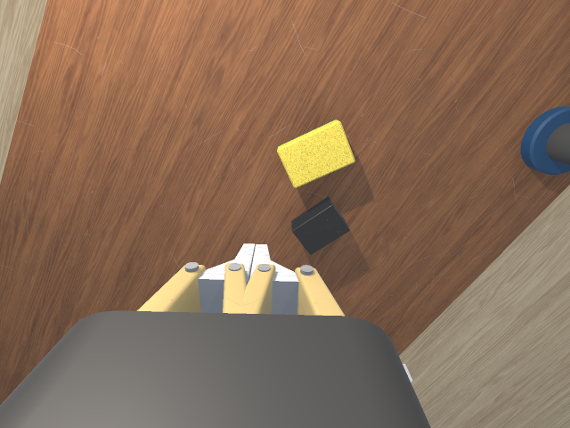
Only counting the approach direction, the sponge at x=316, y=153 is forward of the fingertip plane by 27.8 cm.
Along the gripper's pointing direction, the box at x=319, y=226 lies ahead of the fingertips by 27.4 cm.
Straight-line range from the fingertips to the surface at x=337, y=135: 29.1 cm.
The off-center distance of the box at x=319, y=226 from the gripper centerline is 6.4 cm to the right.
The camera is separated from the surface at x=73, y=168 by 43.7 cm.
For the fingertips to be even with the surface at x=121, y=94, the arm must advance 31.8 cm.
